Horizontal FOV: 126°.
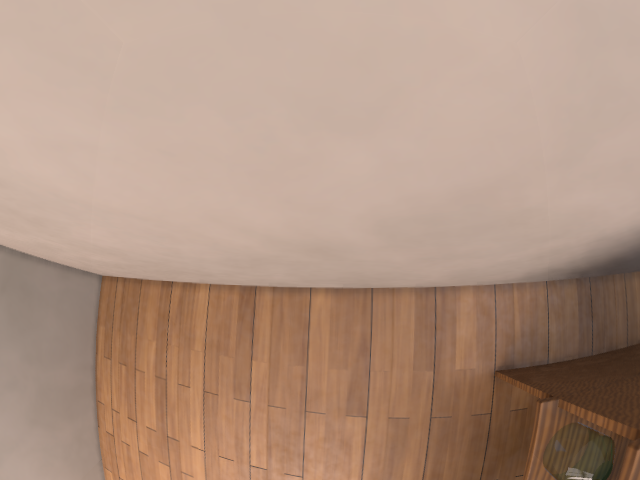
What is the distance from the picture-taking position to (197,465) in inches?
40.04

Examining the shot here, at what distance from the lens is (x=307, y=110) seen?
0.581 ft

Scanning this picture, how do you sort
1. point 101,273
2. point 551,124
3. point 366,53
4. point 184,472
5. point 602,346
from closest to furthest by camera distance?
point 366,53 → point 551,124 → point 602,346 → point 184,472 → point 101,273

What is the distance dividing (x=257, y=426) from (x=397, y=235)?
1.050m

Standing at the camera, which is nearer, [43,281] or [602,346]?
[602,346]

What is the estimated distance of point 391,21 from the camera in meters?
0.107

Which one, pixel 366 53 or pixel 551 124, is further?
pixel 551 124

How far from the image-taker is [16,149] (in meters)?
0.180

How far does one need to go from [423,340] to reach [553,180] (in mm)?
877

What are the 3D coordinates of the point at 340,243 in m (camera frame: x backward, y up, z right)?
(-0.489, -0.006, 0.034)

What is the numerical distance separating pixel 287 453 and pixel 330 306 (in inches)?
25.68

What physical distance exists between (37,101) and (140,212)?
0.255m

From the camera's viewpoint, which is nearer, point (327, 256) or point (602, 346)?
point (327, 256)

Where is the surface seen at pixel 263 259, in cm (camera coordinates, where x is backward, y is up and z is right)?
(-64.9, -4.4, -12.7)

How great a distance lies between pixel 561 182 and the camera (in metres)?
0.225

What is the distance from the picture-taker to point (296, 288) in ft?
3.775

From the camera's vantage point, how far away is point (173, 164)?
244 millimetres

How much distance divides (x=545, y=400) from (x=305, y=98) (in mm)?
729

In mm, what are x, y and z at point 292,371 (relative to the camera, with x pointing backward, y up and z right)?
(-1059, -515, -108)

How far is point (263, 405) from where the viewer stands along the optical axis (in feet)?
3.425

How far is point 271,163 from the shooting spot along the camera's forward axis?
0.245 metres

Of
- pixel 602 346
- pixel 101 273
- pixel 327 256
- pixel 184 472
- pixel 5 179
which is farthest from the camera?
pixel 101 273

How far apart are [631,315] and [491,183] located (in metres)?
1.359
